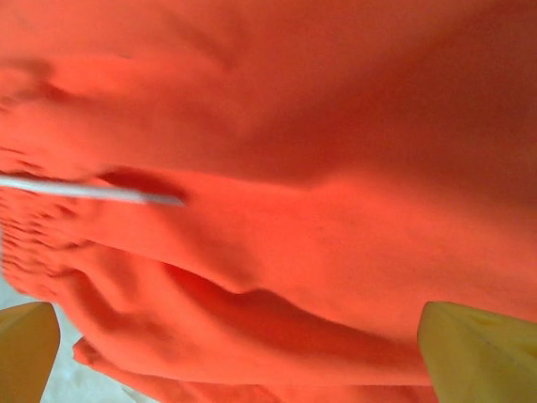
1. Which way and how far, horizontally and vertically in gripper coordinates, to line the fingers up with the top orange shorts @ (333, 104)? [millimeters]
right by 38, up by 36
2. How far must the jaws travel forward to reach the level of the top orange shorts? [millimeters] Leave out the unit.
76
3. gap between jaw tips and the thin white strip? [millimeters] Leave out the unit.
134
